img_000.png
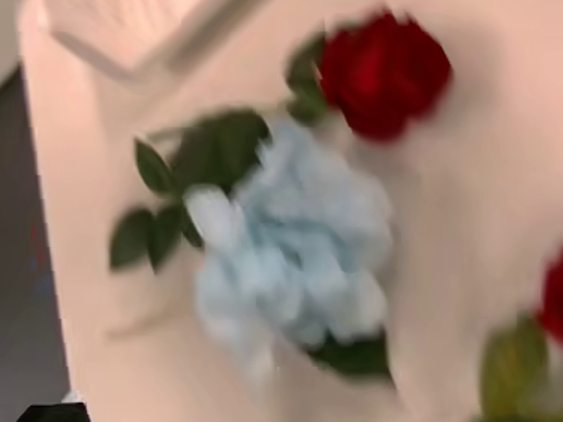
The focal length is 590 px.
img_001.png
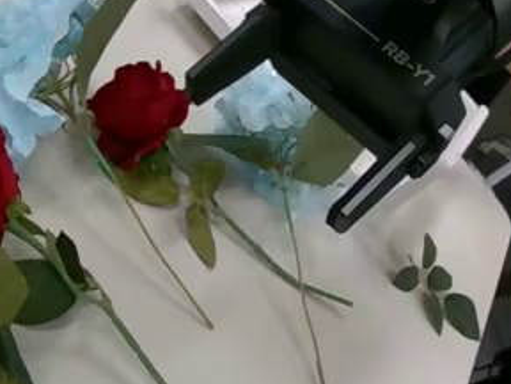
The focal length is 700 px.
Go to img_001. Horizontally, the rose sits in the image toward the left.
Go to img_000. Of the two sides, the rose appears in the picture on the right.
